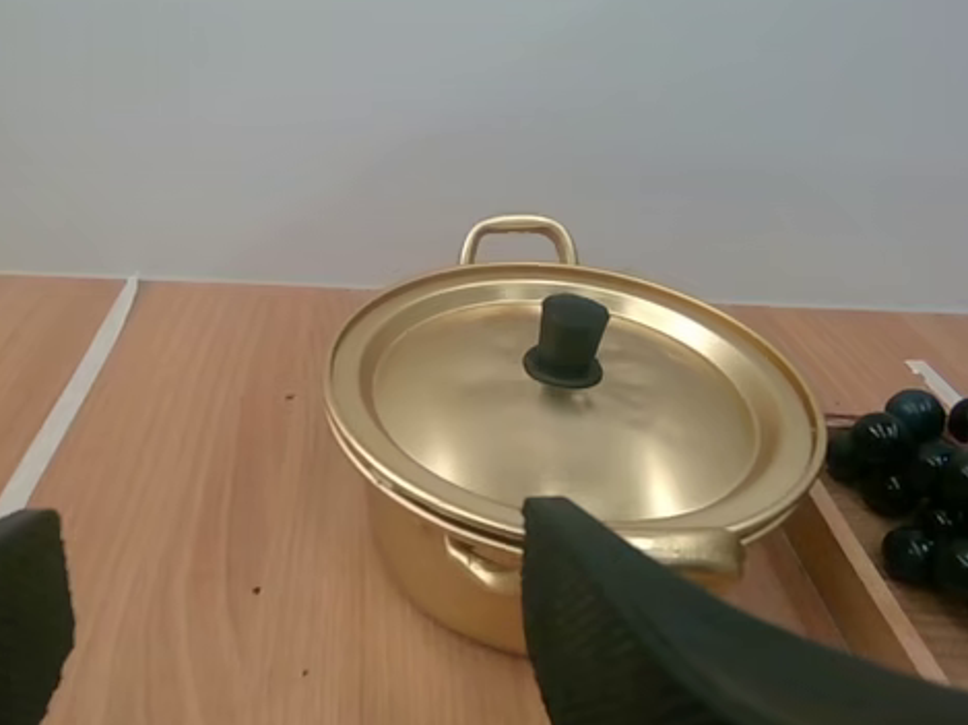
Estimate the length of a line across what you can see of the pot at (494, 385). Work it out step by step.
True size ≈ 16.7 cm
Edges: (384, 561), (726, 315)
Apparent size = sqrt((726 - 384)^2 + (561 - 315)^2) = 421 px
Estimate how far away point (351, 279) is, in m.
0.495
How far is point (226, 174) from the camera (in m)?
0.461
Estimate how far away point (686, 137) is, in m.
0.446
